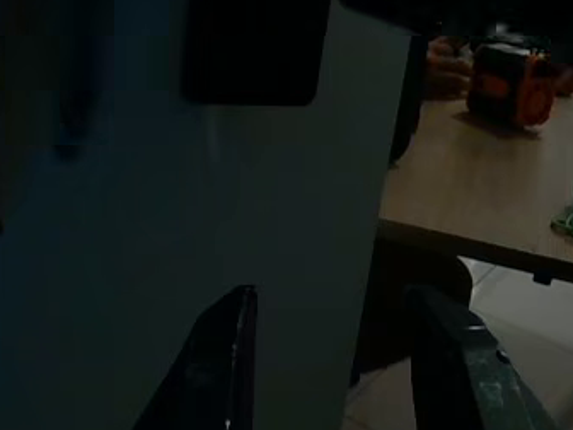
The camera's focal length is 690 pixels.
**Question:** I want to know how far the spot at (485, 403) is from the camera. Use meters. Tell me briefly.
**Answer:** I'd estimate 0.076 meters.

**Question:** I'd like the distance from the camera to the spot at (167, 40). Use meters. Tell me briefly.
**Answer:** 0.283 meters or so.

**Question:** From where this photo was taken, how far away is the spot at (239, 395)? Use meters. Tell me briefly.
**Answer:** I'd estimate 0.082 meters.

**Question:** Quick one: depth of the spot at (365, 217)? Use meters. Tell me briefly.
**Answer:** The spot at (365, 217) sits about 0.508 meters away.

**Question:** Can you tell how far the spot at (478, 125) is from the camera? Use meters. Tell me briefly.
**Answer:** Roughly 0.831 meters.

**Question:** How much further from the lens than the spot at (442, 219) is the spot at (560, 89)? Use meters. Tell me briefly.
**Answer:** 0.333 meters behind.

